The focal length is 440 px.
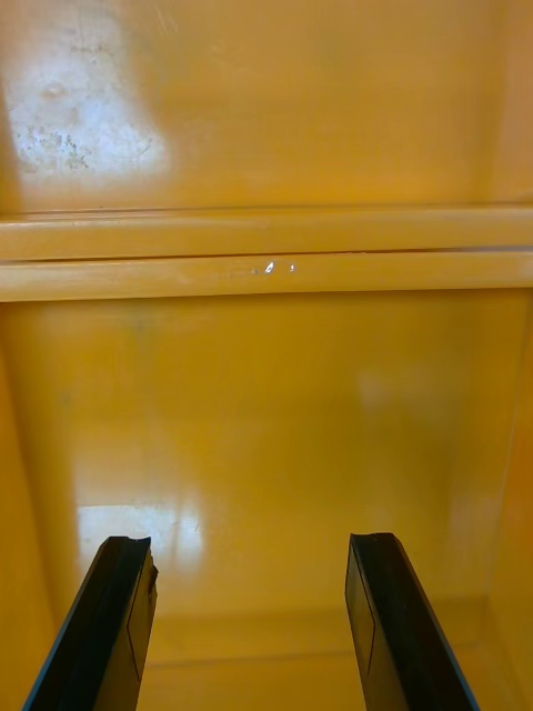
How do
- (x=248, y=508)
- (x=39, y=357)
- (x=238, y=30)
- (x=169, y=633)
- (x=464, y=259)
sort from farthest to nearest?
(x=169, y=633) → (x=248, y=508) → (x=39, y=357) → (x=238, y=30) → (x=464, y=259)

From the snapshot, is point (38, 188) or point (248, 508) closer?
point (38, 188)

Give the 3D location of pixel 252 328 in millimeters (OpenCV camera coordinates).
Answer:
(-2, -9, 246)

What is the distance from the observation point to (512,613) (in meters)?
0.282

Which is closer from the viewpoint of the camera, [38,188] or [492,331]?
[38,188]

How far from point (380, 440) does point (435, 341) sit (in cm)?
6.9

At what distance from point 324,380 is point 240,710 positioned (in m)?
0.238

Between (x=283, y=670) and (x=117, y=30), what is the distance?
15.95 inches

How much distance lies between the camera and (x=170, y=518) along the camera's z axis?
0.910 ft

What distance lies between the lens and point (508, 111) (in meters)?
0.222

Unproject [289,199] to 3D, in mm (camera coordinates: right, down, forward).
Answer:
(17, -76, 229)

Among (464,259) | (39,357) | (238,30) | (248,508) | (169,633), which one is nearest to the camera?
(464,259)

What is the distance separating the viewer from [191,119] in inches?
8.54

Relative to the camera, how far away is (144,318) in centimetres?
24.2

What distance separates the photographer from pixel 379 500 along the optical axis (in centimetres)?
28.1

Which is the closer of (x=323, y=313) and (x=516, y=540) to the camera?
(x=323, y=313)

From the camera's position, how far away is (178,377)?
0.252 metres

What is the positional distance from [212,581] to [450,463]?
175 millimetres

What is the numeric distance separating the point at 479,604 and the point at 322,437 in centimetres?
17.8

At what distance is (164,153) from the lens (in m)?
0.221

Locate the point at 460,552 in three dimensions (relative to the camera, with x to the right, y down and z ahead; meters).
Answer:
(0.139, 0.141, 0.294)

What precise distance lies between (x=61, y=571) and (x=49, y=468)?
3.04 inches

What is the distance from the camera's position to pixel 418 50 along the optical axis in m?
0.213
